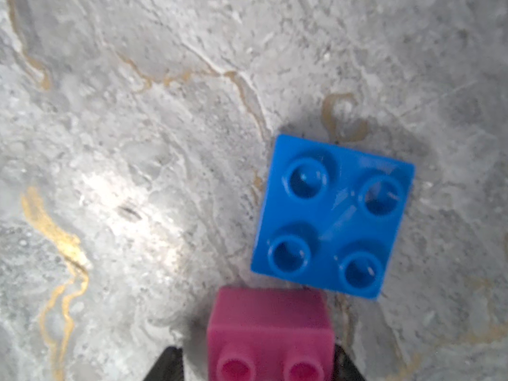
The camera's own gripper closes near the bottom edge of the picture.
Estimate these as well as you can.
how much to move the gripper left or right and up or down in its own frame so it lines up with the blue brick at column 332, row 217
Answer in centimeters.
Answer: 1.9 cm right; 4.4 cm up.
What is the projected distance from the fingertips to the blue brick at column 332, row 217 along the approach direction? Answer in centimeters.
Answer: 0.6 cm.
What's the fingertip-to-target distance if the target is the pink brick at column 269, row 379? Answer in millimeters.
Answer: 16 mm.
